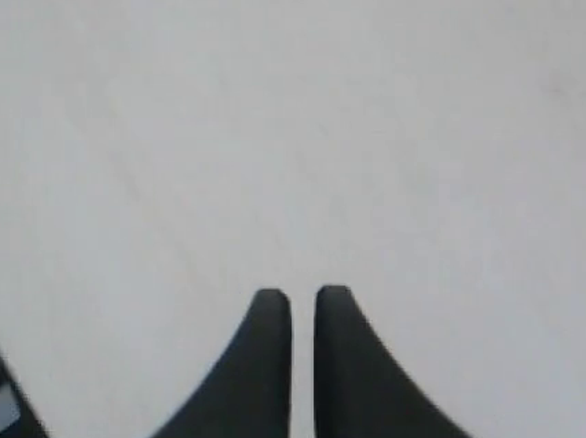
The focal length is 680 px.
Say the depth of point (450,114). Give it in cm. 23.2
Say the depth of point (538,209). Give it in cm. 23.5
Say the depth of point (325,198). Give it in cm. 24.5
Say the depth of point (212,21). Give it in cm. 23.7
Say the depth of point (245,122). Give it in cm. 24.3
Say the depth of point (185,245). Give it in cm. 25.7
